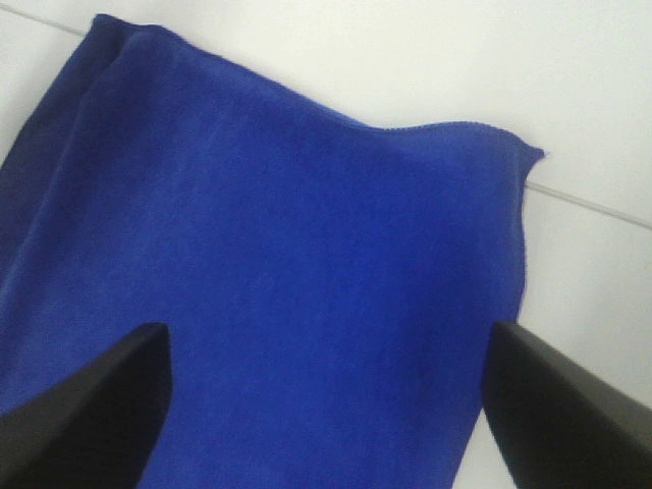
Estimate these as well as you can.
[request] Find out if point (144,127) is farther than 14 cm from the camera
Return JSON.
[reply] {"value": true}
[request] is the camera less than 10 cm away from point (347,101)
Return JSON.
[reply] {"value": false}
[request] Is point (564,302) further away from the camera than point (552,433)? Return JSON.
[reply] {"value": true}
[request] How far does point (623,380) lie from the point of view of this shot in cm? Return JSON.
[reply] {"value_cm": 22.8}
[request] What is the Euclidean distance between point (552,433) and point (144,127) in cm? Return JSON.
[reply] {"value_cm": 29.4}
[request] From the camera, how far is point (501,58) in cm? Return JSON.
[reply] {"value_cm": 28.8}
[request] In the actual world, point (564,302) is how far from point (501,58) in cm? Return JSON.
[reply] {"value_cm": 13.8}
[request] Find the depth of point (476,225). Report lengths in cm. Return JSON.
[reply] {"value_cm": 25.8}
